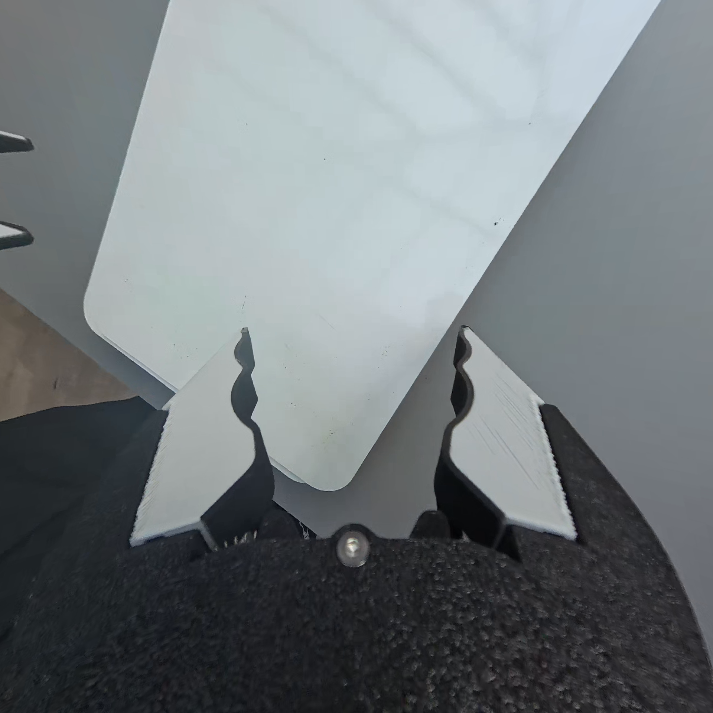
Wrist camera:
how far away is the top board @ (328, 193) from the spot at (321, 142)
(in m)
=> Estimated: 0.027 meters.
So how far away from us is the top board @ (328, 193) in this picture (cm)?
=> Roughly 16.8 centimeters from the viewpoint.
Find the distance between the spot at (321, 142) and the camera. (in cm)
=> Around 16.6 centimeters.
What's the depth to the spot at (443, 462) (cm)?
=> Depth: 7.3 centimeters.
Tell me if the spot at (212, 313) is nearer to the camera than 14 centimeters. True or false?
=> False.
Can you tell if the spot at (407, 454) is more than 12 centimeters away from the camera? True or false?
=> True.
